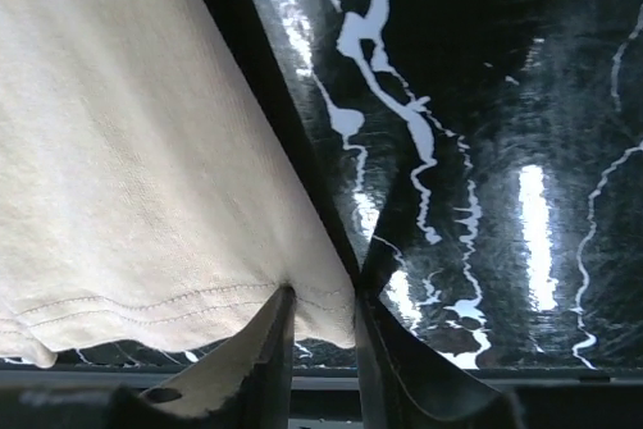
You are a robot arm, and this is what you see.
(1) What is the fingertip distance to the tan cloth at <109, 194> in cm?
Solution: about 6.6 cm
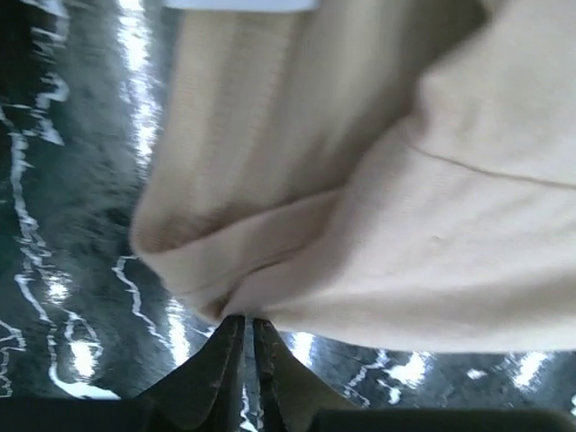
(2) What is the fingertip distance to the cloth at <390, 166> in cm?
Solution: about 7.0 cm
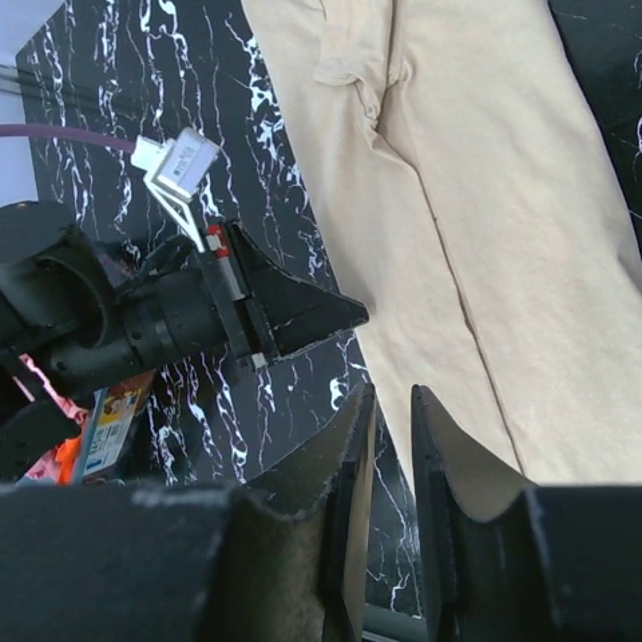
(3) What is the fingertip distance to the tan cloth at <467, 201> in cm?
Solution: about 23.8 cm
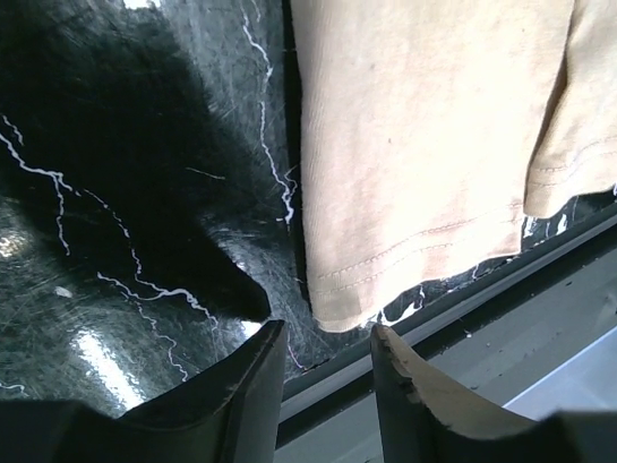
(4) What is the fingertip distance to the tan cloth at <430, 95> in cm?
Solution: about 8.1 cm
